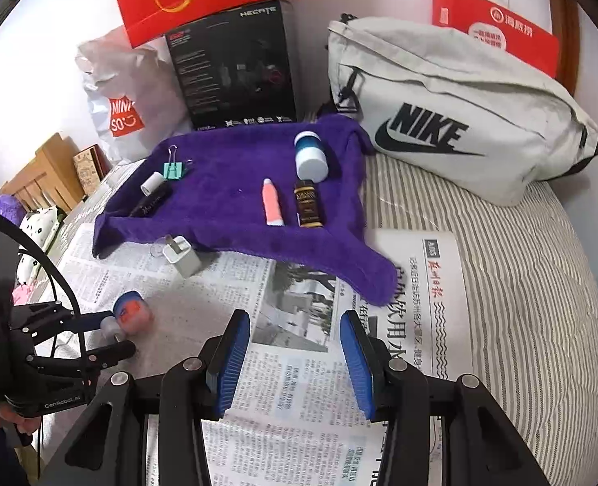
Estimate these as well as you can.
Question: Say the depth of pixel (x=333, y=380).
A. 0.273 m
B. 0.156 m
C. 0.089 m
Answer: B

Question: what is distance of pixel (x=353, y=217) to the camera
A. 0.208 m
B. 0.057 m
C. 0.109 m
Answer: A

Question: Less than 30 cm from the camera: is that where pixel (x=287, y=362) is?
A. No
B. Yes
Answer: B

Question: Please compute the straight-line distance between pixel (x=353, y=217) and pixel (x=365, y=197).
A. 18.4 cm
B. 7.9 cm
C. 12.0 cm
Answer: B

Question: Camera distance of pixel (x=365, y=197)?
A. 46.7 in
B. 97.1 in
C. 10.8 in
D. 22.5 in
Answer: C

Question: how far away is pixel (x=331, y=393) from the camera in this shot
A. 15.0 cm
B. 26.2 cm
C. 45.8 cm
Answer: A

